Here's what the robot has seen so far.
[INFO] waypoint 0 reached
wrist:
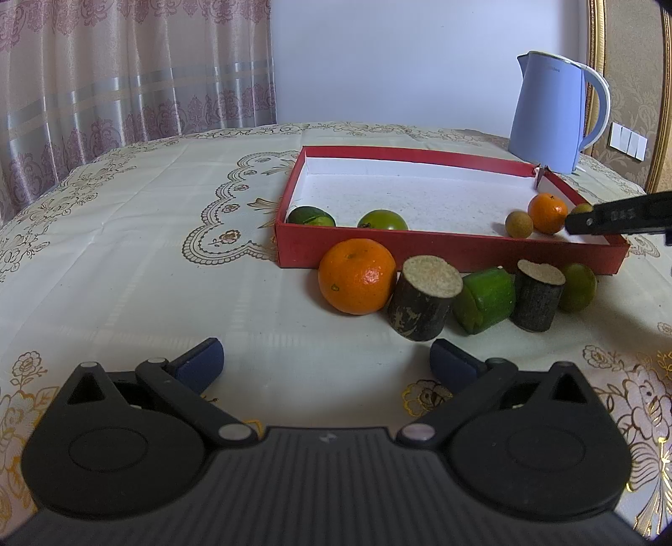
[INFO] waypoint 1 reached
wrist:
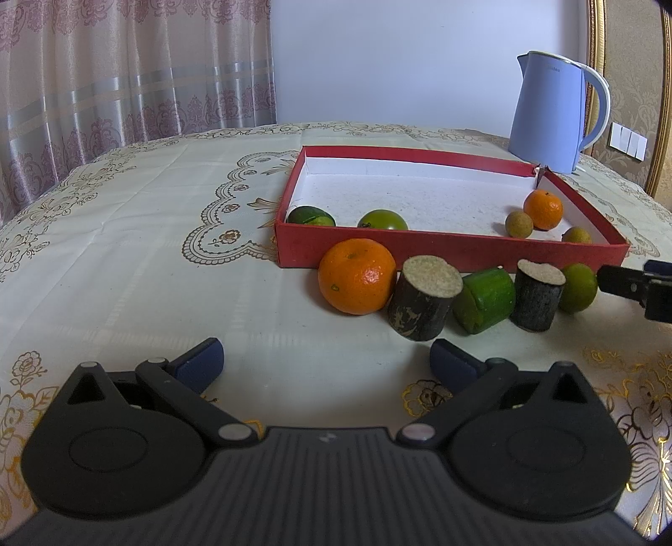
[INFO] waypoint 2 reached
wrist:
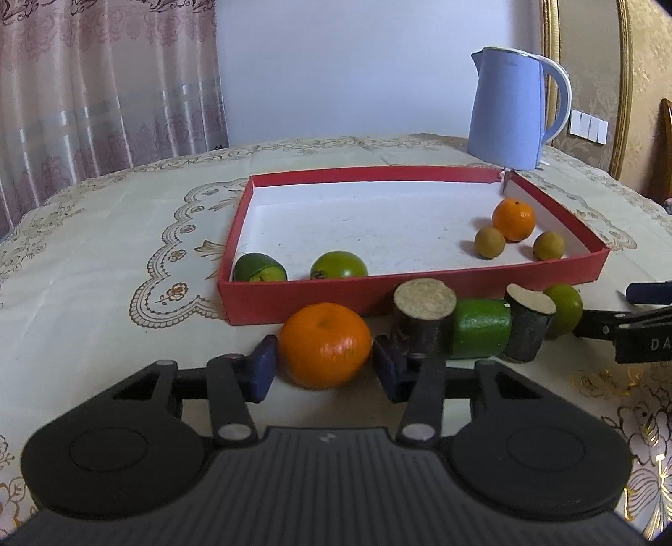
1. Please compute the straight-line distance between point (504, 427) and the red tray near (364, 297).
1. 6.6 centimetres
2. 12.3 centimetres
2
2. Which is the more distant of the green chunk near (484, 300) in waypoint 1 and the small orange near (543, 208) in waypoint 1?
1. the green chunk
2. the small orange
2
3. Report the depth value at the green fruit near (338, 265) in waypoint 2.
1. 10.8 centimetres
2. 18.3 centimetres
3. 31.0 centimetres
2
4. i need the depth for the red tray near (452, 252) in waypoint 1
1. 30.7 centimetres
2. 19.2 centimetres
2
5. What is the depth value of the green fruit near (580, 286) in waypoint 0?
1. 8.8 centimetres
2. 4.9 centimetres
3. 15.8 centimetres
3
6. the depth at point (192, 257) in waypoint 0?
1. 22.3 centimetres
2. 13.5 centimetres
1
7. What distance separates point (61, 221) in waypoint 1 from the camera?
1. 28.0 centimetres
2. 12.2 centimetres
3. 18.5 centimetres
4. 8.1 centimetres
1
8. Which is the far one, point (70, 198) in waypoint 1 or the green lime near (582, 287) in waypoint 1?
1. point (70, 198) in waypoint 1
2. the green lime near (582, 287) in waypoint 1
1
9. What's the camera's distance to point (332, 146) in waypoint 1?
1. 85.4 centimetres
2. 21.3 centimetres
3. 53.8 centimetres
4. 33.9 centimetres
4
